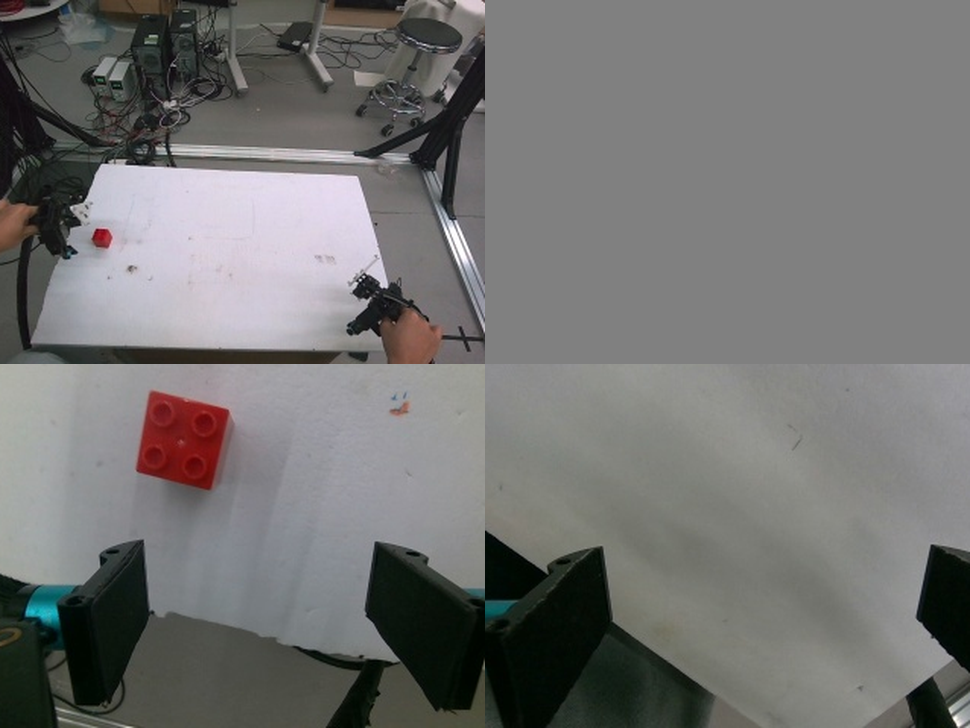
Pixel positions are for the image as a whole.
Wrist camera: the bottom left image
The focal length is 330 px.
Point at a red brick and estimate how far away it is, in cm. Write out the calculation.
Pixel: (184, 439)
Edges: (171, 480), (190, 400)
Apparent span = sqrt((190 - 171)**2 + (480 - 400)**2) = 82 px
True span ~ 3.0 cm
Distance from the camera = focal length * true span / apparent span = 330 * 3.0 / 82 = 12.1 cm
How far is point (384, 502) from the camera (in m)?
0.162
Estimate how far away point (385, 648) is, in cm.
17.9
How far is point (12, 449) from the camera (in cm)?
16.8
